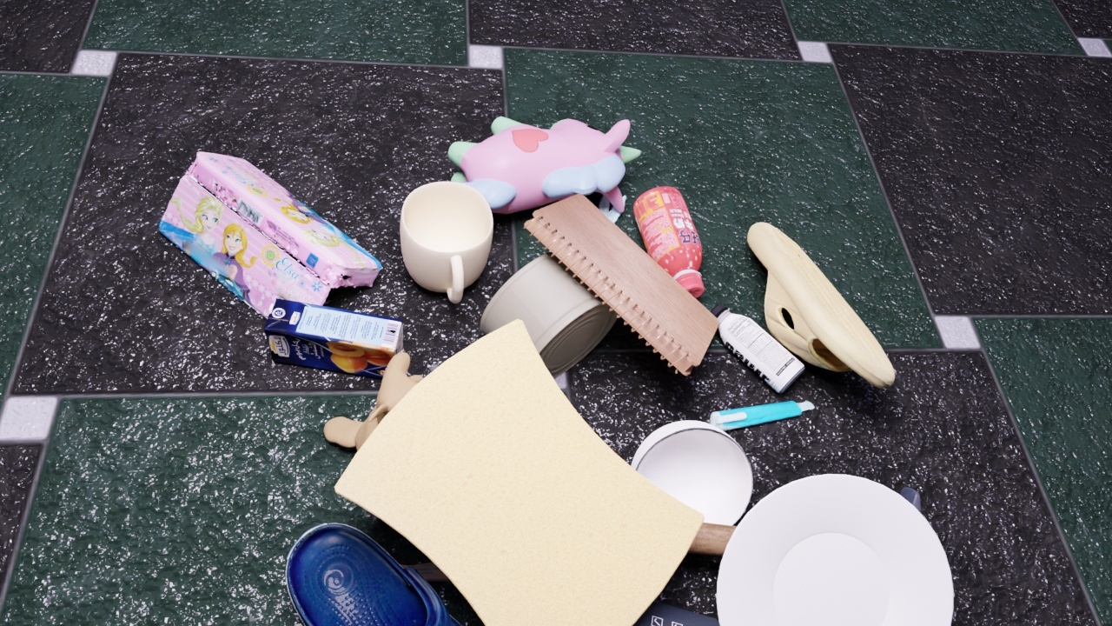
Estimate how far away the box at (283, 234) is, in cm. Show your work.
Opposite edges: (197, 152), (371, 285)
Real span parallel to the image plane ~ 24.1 cm
Apparent span = sqrt((371 - 197)**2 + (285 - 152)**2) = 219 px
Focal length ~ 800 px
Distance from the camera = focal length * real span / apparent span = 800 * 24.1 / 219 = 88.0 cm
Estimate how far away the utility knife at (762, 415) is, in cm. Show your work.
Opposite edges: (710, 423), (814, 405)
Real span parallel to the image plane ~ 11.2 cm
Apparent span = sqrt((814 - 710)**2 + (423 - 405)**2) = 106 px
Distance from the camera = focal length * real span / apparent span = 800 * 11.2 / 106 = 84.5 cm
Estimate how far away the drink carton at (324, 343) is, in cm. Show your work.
Opposite edges: (263, 328), (402, 351)
Real span parallel to the image plane ~ 14.1 cm
Apparent span = sqrt((402 - 263)**2 + (351 - 328)**2) = 141 px
Distance from the camera = focal length * real span / apparent span = 800 * 14.1 / 141 = 80.0 cm
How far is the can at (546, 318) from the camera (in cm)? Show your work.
Opposite edges: (504, 283), (586, 355)
Real span parallel to the image plane ~ 11.1 cm
Apparent span = sqrt((586 - 504)**2 + (355 - 283)**2) = 109 px
Distance from the camera = focal length * real span / apparent span = 800 * 11.1 / 109 = 81.5 cm
